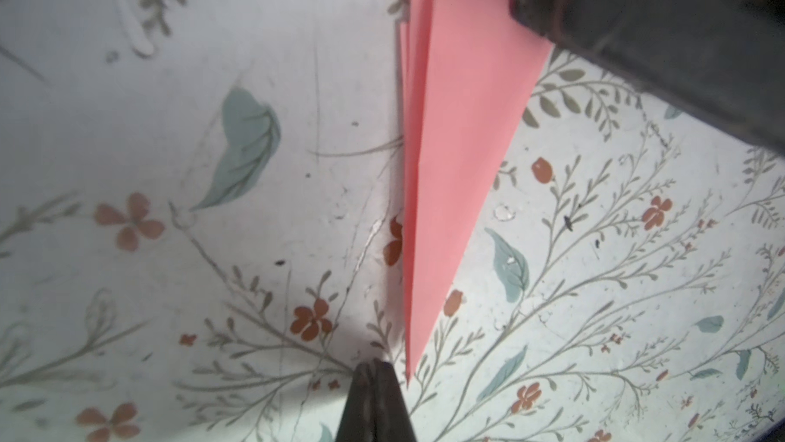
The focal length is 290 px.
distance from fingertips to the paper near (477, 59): 0.09 meters
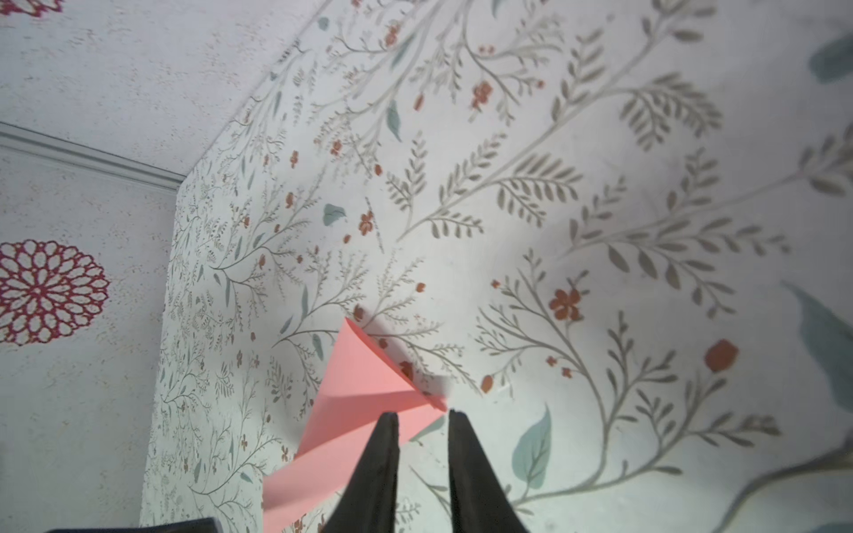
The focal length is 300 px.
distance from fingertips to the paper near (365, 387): 0.10 meters
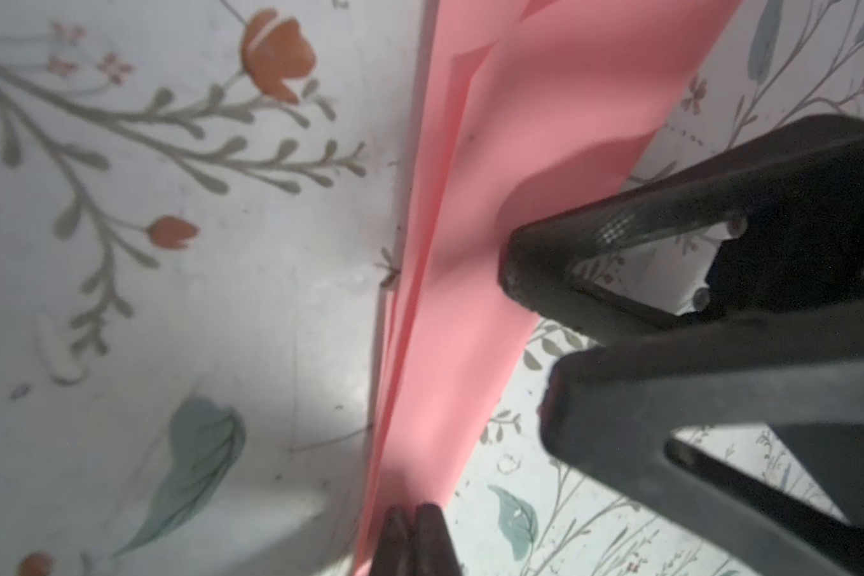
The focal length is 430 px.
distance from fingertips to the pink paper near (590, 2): 0.11 meters
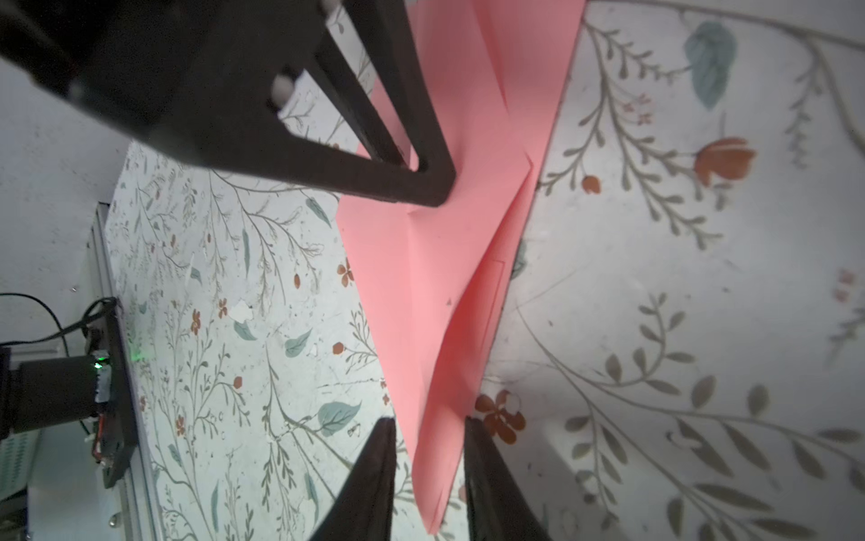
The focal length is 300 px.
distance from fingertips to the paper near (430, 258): 0.06 meters
